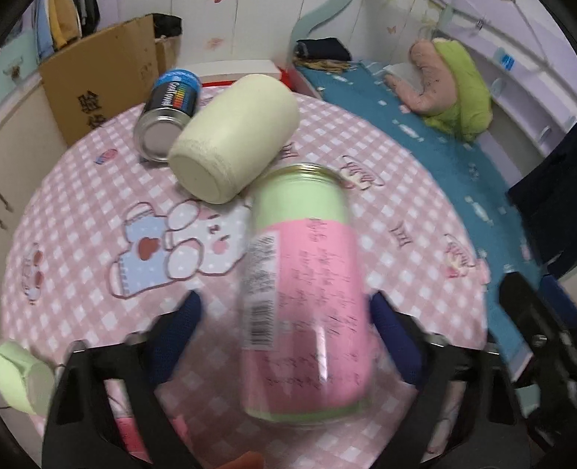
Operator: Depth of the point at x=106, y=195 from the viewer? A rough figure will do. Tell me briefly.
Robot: Roughly 168mm.
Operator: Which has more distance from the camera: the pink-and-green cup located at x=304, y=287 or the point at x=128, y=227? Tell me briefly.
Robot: The point at x=128, y=227, it's more distant.
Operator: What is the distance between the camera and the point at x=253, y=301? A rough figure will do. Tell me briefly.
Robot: The camera is 100mm from the point at x=253, y=301.
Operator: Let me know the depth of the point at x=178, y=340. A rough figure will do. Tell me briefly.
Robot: It's roughly 80mm from the lens.
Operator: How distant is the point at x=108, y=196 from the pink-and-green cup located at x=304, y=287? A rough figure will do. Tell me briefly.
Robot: Around 206mm, point to point.
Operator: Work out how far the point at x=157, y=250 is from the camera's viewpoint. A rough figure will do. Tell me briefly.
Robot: About 153mm.
